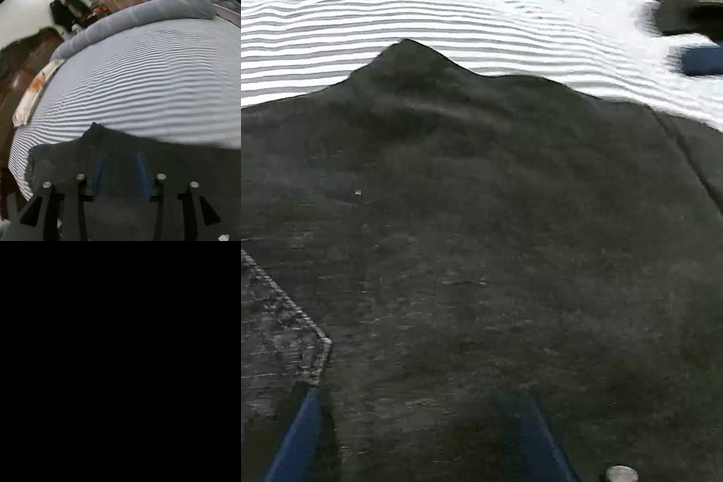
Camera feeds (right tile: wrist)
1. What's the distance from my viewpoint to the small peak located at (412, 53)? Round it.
approx. 9 in
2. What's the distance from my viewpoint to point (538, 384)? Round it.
approx. 5 in
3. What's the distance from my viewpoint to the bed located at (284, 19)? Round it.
approx. 11 in
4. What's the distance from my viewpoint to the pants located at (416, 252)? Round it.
approx. 6 in
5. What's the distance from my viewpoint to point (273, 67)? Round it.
approx. 9 in
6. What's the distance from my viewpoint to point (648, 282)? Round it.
approx. 7 in
